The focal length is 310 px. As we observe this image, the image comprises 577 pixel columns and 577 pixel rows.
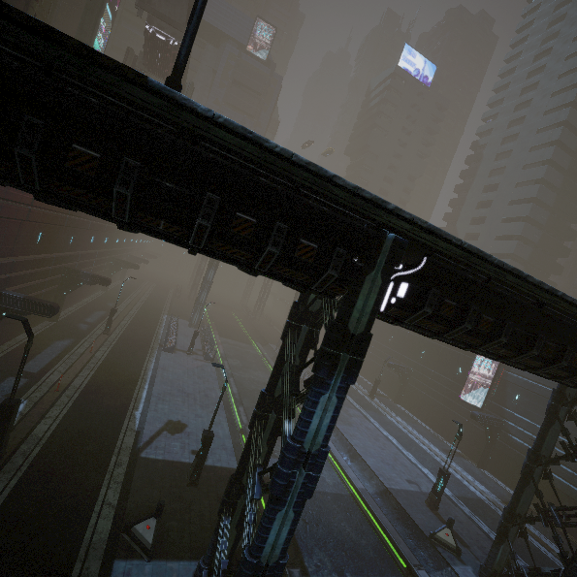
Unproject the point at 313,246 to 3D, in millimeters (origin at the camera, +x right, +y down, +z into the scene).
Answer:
(503, -830, 6232)

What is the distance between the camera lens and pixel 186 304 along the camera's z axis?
2136 inches

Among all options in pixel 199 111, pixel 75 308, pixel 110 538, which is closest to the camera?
pixel 199 111

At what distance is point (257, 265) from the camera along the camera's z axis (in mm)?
6200

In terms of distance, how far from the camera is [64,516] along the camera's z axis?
10409 mm

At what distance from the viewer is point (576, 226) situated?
70.5m

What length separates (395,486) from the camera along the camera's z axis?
1997 cm

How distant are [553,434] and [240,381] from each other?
79.1 ft

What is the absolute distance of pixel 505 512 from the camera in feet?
47.2

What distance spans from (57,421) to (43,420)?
1.93ft

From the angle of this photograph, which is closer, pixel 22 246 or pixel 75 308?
pixel 22 246

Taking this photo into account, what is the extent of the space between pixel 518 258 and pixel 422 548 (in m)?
48.0

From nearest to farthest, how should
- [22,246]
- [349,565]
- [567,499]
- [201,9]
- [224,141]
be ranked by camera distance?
1. [224,141]
2. [201,9]
3. [349,565]
4. [22,246]
5. [567,499]

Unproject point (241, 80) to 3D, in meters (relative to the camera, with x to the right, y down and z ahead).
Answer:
(-8.95, -39.78, 60.31)

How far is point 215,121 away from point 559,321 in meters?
9.82

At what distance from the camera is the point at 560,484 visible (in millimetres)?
23300

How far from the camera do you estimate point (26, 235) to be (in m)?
18.7

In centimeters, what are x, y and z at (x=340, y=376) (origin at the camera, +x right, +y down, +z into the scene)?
(123, 208, 727)

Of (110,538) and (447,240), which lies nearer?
(447,240)

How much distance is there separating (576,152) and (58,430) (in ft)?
233

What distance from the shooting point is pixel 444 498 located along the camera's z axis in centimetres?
2062

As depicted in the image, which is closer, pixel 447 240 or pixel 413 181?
pixel 447 240

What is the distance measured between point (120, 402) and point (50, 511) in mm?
8002
